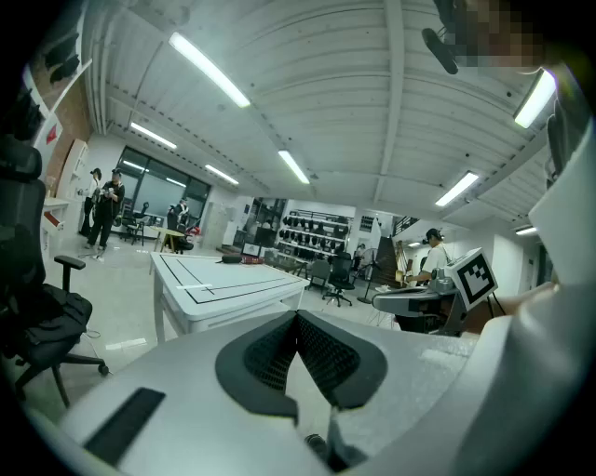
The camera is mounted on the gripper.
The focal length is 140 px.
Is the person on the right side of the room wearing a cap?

Yes, that person is wearing a dark cap.

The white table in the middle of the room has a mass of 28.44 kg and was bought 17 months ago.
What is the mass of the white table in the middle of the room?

28.44 kg

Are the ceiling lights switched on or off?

Switched on

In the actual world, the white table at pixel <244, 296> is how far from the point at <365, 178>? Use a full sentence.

The white table at pixel <244, 296> and the point at <365, 178> sit about 3.4 m from each other.

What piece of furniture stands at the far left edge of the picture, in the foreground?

A black office chair

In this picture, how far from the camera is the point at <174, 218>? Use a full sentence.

From the look of it, the point at <174, 218> is 2.3 m from the camera.

